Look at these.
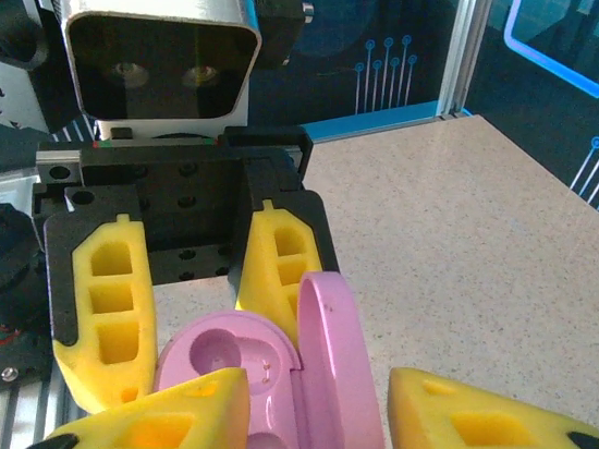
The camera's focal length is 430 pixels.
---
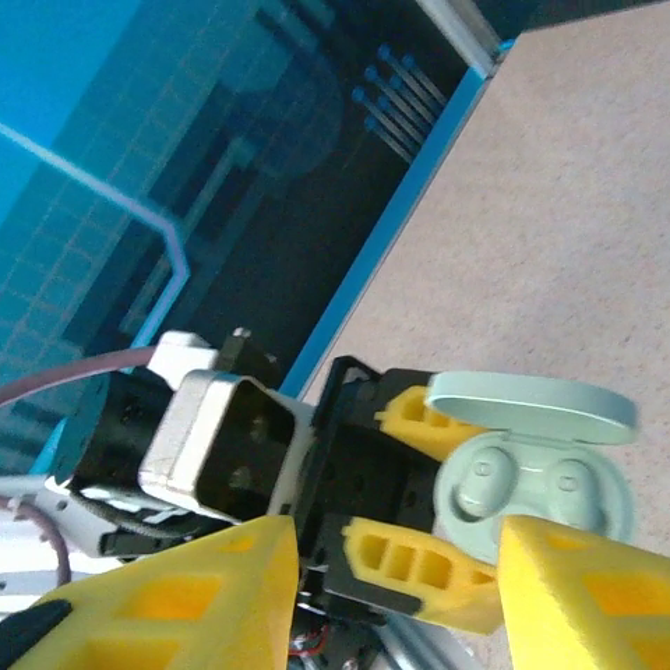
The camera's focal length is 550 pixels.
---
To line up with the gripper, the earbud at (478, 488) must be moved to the left in this image.
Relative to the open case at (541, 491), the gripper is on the left.
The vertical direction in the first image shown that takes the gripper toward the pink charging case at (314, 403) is down.
